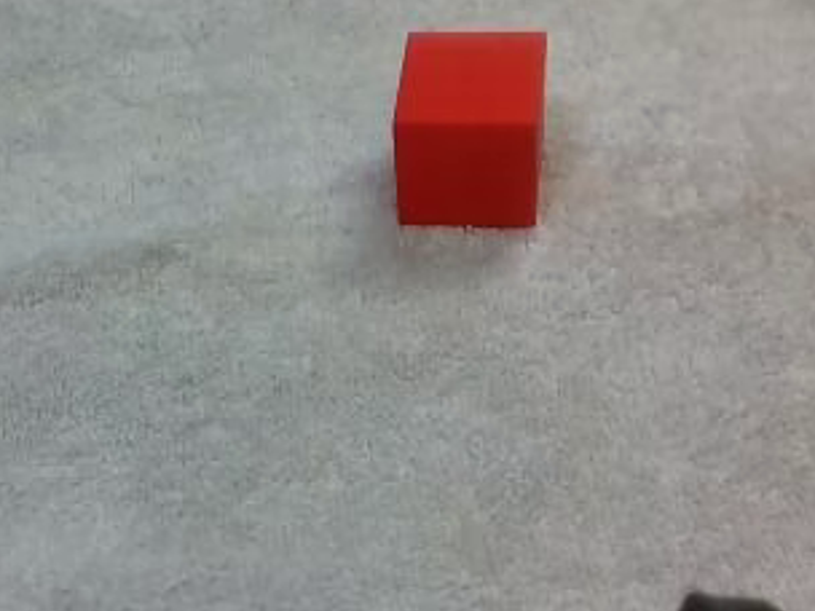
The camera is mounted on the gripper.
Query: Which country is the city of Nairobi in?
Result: Kenya
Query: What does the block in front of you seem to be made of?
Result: Probably plastic
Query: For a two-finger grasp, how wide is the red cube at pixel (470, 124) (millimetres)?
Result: 39 mm
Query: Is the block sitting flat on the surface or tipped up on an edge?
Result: Sitting flat
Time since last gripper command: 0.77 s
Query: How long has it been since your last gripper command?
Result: 0.77 s
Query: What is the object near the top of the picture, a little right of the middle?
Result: It is a red cube.
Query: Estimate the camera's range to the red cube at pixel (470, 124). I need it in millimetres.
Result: 431 mm
